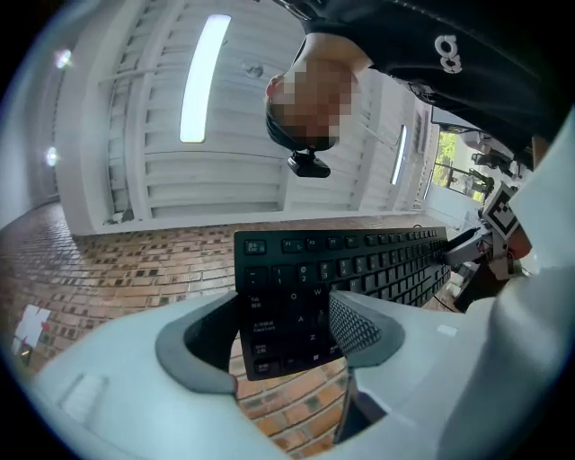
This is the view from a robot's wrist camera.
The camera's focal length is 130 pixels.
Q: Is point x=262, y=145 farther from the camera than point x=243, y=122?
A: Yes.
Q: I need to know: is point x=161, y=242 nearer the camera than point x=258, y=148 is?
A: Yes.
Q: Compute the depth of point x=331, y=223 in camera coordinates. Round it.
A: ~1.5 m.
